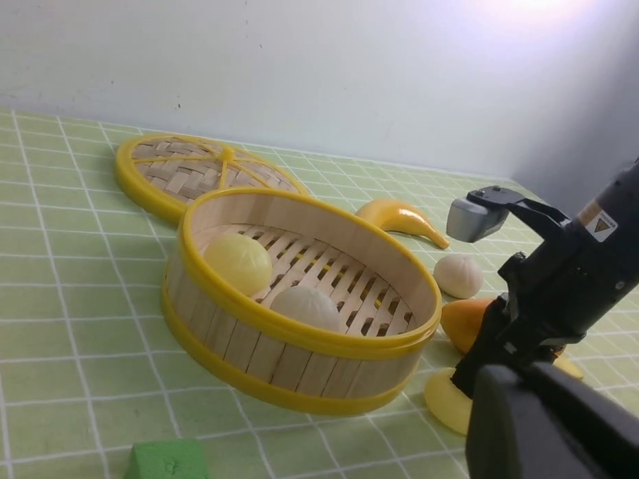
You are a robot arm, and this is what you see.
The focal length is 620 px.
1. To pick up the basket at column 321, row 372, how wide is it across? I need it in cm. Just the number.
19.4
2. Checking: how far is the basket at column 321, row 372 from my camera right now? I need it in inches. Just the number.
16.5
